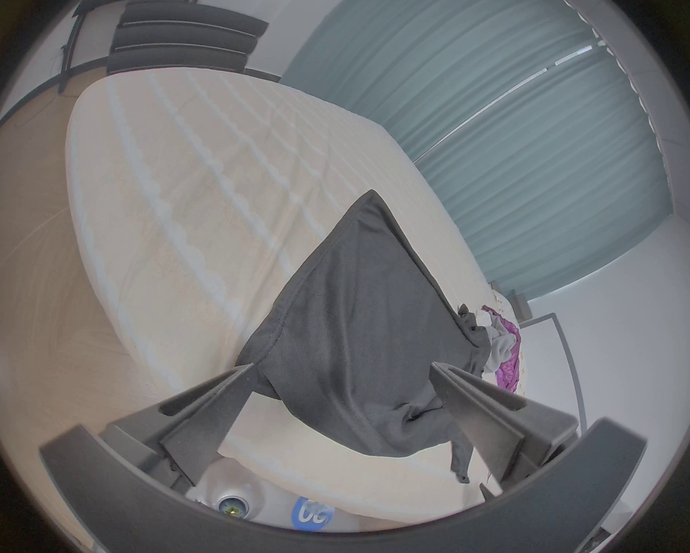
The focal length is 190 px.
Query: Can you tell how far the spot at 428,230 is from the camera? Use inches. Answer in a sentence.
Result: The distance from the camera to the spot at 428,230 is 23.7 inches.
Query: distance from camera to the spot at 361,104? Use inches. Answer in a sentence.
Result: Along the camera's viewing axis, the spot at 361,104 is 50.1 inches out.
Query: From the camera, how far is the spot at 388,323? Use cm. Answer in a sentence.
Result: Measured from the camera, the spot at 388,323 is 26.1 centimeters away.
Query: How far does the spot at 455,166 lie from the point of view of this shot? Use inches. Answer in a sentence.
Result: The spot at 455,166 is at a depth of 48.7 inches.
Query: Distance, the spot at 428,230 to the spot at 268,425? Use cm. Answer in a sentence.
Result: The actual distance between the spot at 428,230 and the spot at 268,425 is close to 65.2 centimeters.
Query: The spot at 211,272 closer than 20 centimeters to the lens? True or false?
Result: True.
